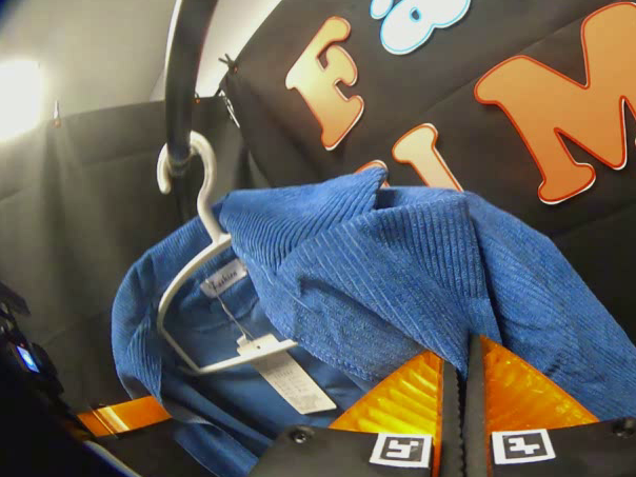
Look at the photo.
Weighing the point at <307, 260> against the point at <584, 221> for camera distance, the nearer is the point at <307, 260>.
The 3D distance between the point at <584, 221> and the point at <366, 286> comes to 601 millimetres.
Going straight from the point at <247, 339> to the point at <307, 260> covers 145 millimetres.
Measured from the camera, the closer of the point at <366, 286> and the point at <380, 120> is the point at <366, 286>.
